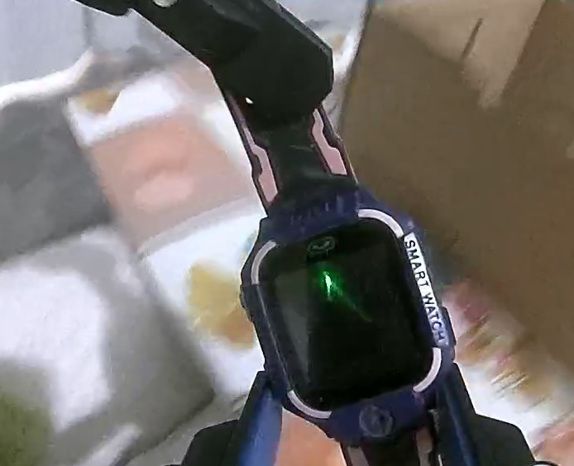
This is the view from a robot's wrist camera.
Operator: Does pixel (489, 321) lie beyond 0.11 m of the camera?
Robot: Yes
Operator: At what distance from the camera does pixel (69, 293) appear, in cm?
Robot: About 27.5 cm.
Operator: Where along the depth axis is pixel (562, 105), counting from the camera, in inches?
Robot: Close to 15.7 in.
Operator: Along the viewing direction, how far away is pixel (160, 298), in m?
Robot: Around 0.254 m.
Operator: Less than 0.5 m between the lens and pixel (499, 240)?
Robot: Yes
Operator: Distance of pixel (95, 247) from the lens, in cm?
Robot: Its depth is about 29.2 cm.
